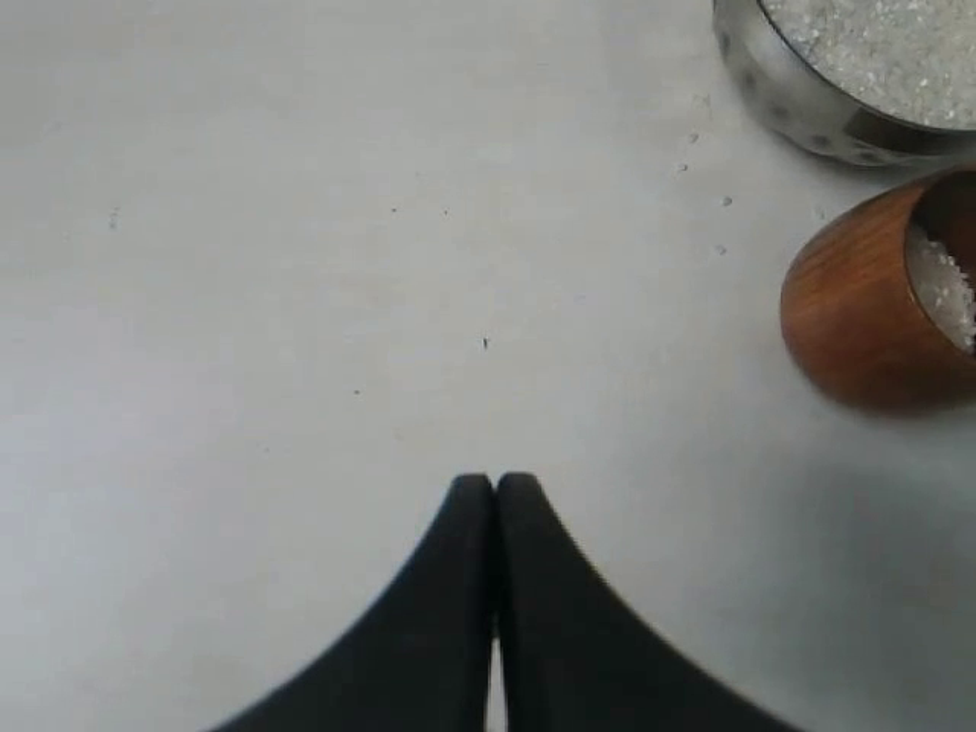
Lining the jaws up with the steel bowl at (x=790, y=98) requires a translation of 10.3 cm right and 5.6 cm up.
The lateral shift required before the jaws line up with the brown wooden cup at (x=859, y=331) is 11.4 cm right.
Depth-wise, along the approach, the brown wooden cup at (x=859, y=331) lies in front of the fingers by 11.8 cm.
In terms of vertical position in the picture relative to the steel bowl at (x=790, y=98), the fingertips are further down.
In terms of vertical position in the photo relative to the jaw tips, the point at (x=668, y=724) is further down.
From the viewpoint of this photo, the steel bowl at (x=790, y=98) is 26.0 cm away.
